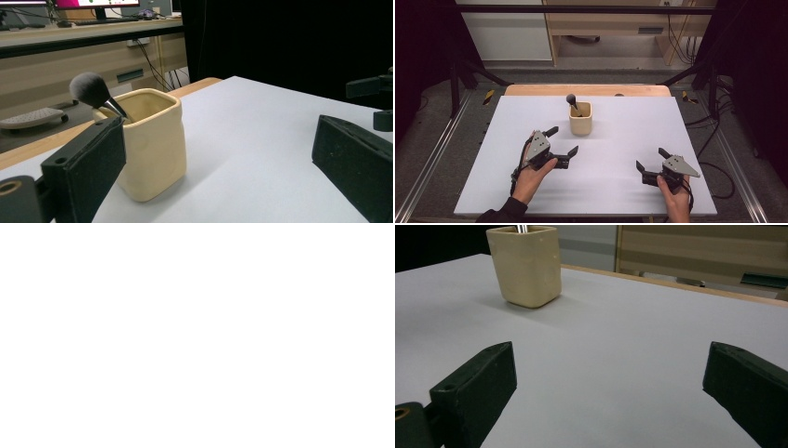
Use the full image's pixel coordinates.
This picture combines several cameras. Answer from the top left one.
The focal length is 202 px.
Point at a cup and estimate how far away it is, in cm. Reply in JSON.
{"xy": [147, 143], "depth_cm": 20.2}
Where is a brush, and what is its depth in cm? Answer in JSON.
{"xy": [95, 93], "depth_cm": 21.2}
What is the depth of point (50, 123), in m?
1.665
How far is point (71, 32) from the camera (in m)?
1.097
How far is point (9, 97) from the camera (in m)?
1.075
